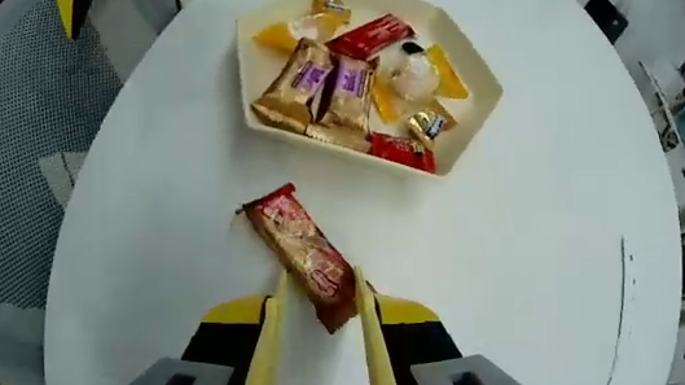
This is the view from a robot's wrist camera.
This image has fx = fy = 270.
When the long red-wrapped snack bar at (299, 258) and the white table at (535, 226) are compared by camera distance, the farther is the white table.
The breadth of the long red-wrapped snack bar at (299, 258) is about 1 in.
